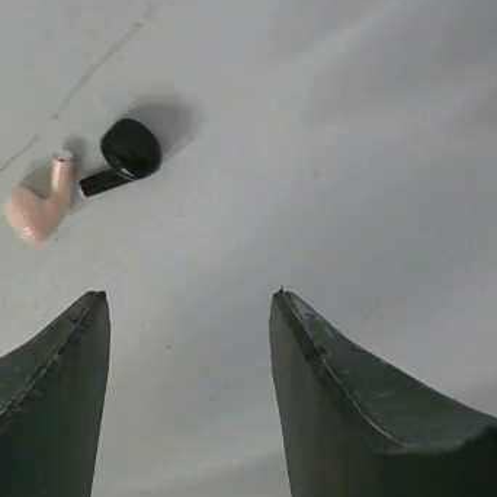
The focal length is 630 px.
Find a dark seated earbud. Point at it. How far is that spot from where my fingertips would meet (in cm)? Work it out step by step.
Where the fingertips would meet: at (189, 301), depth ≈ 14.9 cm
Dark seated earbud: at (128, 143), depth ≈ 17.7 cm
Ahead = object depth - fingertip depth = 17.7 - 14.9 = 2.8 cm
Right of the fingertips ≈ -1.7 cm
Down from the fingertips ≈ -4.1 cm
Straight-line distance = √(ahead² + right² + down²) = √(2.8² + (-1.7)² + (-4.1)²) = 5.2 cm
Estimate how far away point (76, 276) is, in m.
0.22
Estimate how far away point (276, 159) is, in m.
0.18
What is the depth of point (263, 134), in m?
0.18
